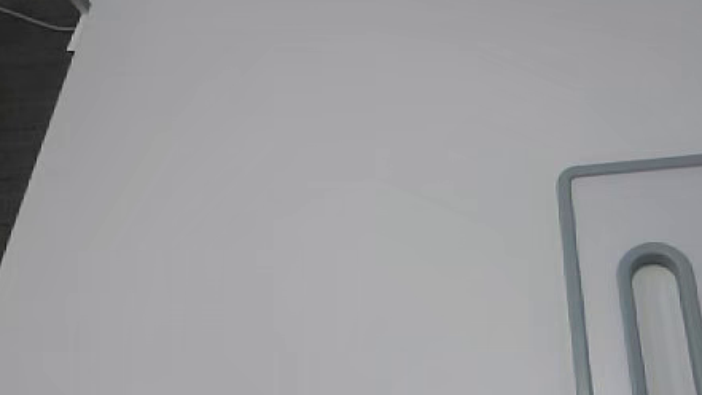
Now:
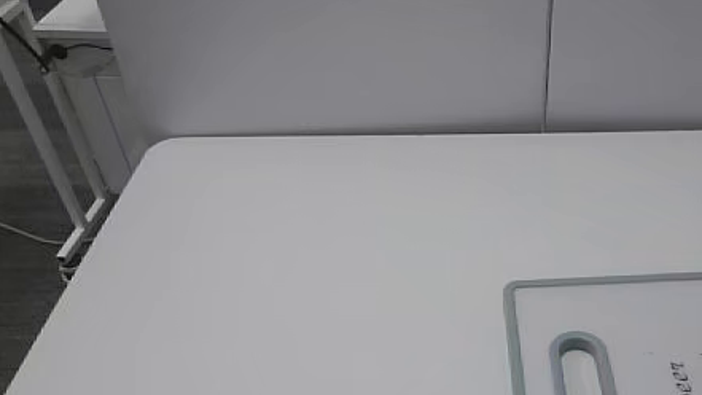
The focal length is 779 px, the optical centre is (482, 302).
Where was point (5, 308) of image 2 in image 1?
[29, 110]
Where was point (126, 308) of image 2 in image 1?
[101, 216]
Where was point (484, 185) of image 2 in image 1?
[533, 8]
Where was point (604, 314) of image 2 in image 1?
[690, 213]
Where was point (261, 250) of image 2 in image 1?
[254, 125]
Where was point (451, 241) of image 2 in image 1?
[490, 102]
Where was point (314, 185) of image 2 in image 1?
[313, 19]
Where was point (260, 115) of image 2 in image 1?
out of view
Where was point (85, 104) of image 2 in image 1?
out of view
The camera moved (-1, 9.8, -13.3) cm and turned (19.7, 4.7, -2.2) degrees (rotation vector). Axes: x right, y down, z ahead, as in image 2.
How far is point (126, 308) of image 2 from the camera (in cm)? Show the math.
Match in image 1: (101, 216)
Lens distortion: small
With the camera's turn undone = (101, 216) rotated by (-19.7, -4.7, 2.2) degrees = (8, 473)
Shift in y = 473 - 308 = 165 px
Pixels from centre = 473 - 302 = 171 px
Depth = (focal length * move down - pixels from centre * move ahead) / shift = (779 * 9.8 - 171 * (-13.3)) / 165 = (7634.2 - (-2274.3)) / 165 = 9908.5 / 165 = 60.1 cm
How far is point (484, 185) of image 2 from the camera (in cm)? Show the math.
Match in image 1: (533, 8)
Lens distortion: small
With the camera's turn undone = (533, 8) rotated by (-19.7, -4.7, 2.2) degrees = (473, 290)
Shift in y = 290 - 185 = 105 px
Pixels from centre = 290 - 302 = -12 px
Depth = (focal length * move down - pixels from centre * move ahead) / shift = (779 * 9.8 - (-12) * (-13.3)) / 105 = (7634.2 - 159.6) / 105 = 7474.6 / 105 = 71.2 cm
